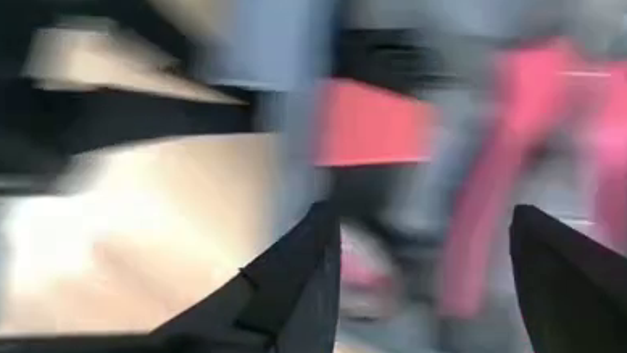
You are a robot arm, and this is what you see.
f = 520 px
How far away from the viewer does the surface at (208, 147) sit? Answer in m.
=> 0.220 metres.
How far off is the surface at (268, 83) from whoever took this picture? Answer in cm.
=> 18.7 centimetres.
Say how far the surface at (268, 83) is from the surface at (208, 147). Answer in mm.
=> 47 millimetres.
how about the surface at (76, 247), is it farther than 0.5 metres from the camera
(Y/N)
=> N.
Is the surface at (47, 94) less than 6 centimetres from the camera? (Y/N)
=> N.
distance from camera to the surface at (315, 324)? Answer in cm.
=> 7.5 centimetres.
